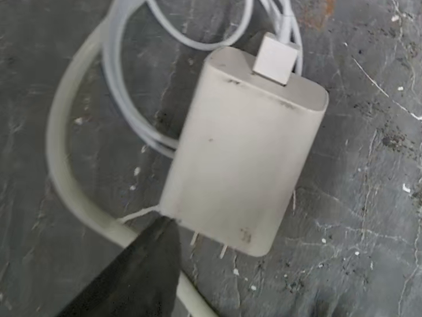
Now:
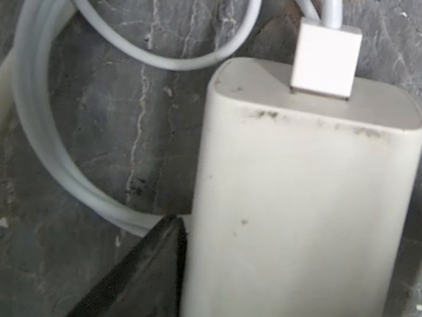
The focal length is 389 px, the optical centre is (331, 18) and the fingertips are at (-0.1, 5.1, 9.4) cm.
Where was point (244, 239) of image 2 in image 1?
[208, 150]
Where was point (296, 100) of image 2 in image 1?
[253, 79]
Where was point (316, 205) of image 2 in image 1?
[251, 141]
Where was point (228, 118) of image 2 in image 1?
[212, 79]
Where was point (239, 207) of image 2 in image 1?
[208, 131]
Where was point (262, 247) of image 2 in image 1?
[217, 158]
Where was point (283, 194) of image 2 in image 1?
[234, 129]
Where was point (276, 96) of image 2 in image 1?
[242, 73]
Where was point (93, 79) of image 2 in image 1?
[147, 44]
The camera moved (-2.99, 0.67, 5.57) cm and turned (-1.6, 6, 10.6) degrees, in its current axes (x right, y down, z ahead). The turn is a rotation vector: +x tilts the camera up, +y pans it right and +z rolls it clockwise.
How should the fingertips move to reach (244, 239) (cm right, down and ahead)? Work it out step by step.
In image 1: (208, 150)
Lens distortion: small
With the camera's turn undone = (208, 150) rotated by (1.6, -6, -10.6) degrees = (190, 167)
Shift in y = 167 − 239 = -72 px
Pixels from centre = 167 − 18 = 149 px
Depth = (focal length × move down − pixels from centre × move ahead) ÷ shift = (389 × 0.67 − 149 × 5.57) ÷ (-72) = (260.63 − 829.93) ÷ (-72) = -569.3 ÷ (-72) = 7.9 cm
Right of the camera ≈ -1.8 cm
Down from the camera ≈ 4.2 cm
From the fingertips = (right, down, depth) − fingertips = (-1.8, 4.2, 7.9) − (-0.1, 5.1, 9.4) = (-1.7, -0.9, -1.5) cm
Would closing now pinch that exact spot? maybe
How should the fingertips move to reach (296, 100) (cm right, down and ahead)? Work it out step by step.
In image 1: (253, 79)
Lens distortion: small
With the camera's turn undone = (253, 79) rotated by (1.6, -6, -10.6) degrees = (222, 87)
Shift in x = 222 − 296 = -74 px
Pixels from centre = 222 − 331 = -109 px
Depth = (focal length × move right − pixels from centre × move ahead) ÷ shift = (389 × (-2.99) − (-109) × 5.57) ÷ (-74) = (-1163.11 − (-607.13)) ÷ (-74) = -555.98 ÷ (-74) = 7.5 cm
Right of the camera = (x − centre x) × depth ÷ focal length = (296 − 331) × 7.5 ÷ 389 = -0.7 cm
Down from the camera = (y − centre y) × depth ÷ focal length = (100 − 18) × 7.5 ÷ 389 = 1.6 cm
From the fingertips = (right, down, depth) − fingertips = (-0.7, 1.6, 7.5) − (-0.1, 5.1, 9.4) = (-0.6, -3.5, -1.9) cm
Would closing now pinch that exact spot? no
